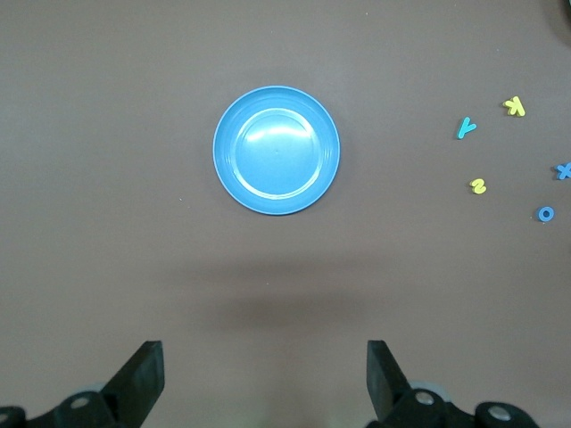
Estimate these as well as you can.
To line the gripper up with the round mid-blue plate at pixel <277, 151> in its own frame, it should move 0.8 centimeters left and 13.4 centimeters up.
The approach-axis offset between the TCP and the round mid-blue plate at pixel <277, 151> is 40.2 centimeters.
